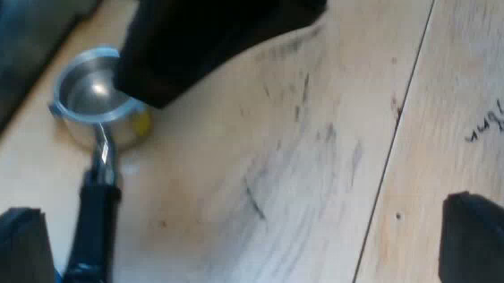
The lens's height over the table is 331 mm.
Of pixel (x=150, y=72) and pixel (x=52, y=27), pixel (x=52, y=27) is lower.
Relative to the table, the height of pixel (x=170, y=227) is 0 mm.
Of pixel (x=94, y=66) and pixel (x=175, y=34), pixel (x=94, y=66) is lower.
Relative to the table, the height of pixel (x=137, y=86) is 171 mm.
